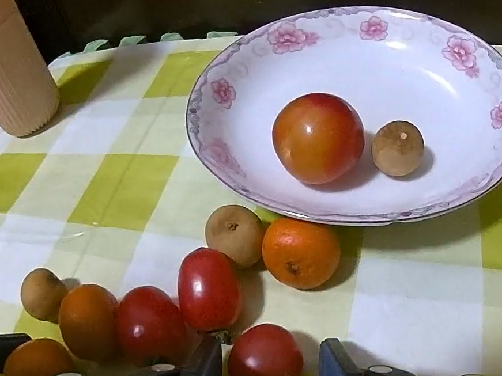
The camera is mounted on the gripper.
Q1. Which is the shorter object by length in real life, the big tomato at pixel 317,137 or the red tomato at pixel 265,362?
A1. The red tomato.

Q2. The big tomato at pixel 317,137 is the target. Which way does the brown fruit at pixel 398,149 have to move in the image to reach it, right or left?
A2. Left.

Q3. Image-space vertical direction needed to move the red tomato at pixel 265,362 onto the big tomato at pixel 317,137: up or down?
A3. Up.

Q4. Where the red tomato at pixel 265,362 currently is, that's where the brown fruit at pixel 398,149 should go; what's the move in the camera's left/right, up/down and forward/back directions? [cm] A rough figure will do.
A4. Left: 6 centimeters, down: 9 centimeters, back: 5 centimeters.

